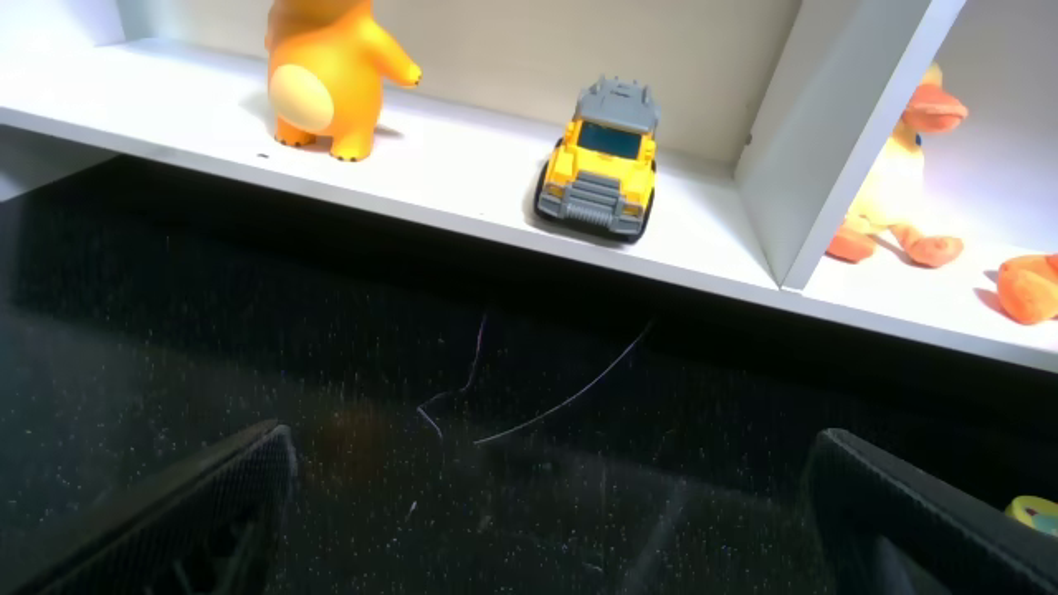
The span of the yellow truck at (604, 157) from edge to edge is 0.054 meters.
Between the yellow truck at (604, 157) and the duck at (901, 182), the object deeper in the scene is the duck.
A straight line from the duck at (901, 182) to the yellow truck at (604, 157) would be 0.204 meters long.
